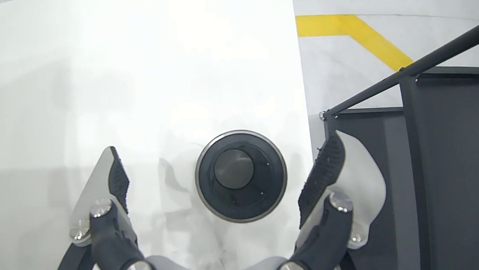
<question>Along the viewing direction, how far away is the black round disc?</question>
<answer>4.6 inches</answer>
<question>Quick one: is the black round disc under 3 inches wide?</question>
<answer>yes</answer>
